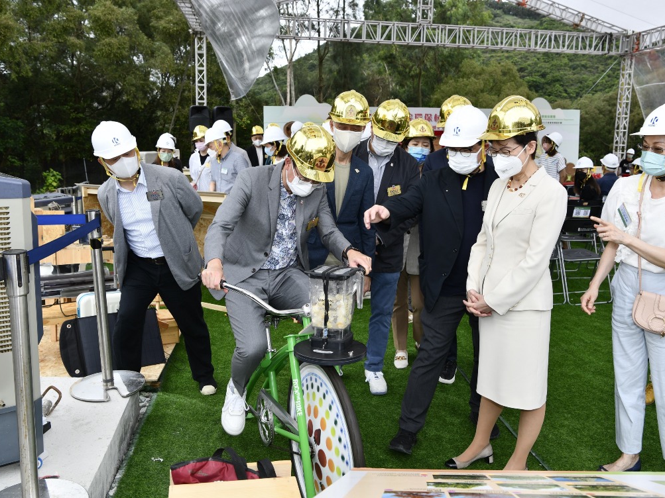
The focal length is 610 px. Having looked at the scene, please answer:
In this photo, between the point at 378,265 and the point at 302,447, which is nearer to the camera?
the point at 302,447

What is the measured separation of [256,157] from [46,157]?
18.4m

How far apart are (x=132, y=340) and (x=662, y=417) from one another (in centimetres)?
324

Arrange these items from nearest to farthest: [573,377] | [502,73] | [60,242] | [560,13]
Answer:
[60,242], [573,377], [560,13], [502,73]

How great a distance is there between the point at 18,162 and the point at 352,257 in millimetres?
24611

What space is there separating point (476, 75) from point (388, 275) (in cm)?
3386

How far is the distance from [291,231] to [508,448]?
1861 mm

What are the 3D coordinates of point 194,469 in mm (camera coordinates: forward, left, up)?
(2574, 584, -933)

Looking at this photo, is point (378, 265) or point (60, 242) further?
point (378, 265)

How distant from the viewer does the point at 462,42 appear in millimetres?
18658

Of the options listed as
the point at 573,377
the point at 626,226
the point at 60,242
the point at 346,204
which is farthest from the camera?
the point at 573,377

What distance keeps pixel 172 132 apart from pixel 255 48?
1959 cm

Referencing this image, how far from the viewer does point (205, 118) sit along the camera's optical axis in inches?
465

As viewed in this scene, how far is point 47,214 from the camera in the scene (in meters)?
3.09

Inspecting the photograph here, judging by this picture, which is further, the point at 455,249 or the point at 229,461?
the point at 455,249

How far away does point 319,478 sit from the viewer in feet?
9.05

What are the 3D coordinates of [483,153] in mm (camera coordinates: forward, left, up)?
(3317, -825, 523)

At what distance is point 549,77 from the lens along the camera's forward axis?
41.6 meters

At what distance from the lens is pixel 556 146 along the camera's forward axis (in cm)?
901

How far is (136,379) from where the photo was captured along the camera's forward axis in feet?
12.5

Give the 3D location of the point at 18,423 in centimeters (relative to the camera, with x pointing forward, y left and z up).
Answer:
(212, 109, -61)

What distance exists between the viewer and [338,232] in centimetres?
327

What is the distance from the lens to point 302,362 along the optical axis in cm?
274
